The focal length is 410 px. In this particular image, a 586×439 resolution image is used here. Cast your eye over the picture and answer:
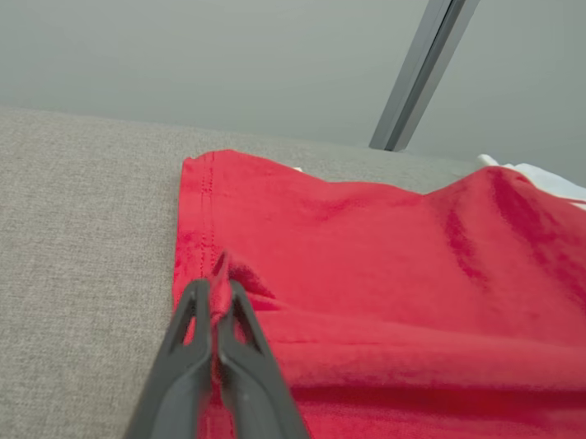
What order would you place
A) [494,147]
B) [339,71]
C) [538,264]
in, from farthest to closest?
1. [494,147]
2. [339,71]
3. [538,264]

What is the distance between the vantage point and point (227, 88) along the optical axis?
0.53 m

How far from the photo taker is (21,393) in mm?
116

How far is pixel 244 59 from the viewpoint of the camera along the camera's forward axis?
51.2 centimetres

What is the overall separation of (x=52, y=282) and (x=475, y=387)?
16.3 cm

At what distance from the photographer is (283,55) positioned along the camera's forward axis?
1.711 ft

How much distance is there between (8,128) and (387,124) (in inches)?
19.69

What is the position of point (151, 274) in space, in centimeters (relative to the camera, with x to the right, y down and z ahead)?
(-6.1, 2.4, 16.7)

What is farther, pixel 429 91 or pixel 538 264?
pixel 429 91

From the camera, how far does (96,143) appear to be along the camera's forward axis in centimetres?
25.4

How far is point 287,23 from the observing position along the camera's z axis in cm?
49.8

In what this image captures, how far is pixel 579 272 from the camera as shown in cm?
22.0

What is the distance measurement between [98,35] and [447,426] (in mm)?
509

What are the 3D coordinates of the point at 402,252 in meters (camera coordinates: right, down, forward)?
(0.053, 0.016, 0.213)

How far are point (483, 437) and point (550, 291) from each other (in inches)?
3.79

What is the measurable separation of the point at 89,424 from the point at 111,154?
17.5 cm

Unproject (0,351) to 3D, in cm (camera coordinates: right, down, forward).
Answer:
(-10.1, 4.6, 12.4)

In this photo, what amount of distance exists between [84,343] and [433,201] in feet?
0.67

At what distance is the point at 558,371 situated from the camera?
158 mm

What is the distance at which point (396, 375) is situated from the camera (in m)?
0.14

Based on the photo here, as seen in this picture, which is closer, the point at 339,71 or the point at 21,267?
the point at 21,267

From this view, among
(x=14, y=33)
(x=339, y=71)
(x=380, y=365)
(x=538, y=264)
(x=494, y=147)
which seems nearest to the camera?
(x=380, y=365)

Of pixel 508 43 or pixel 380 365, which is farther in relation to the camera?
pixel 508 43
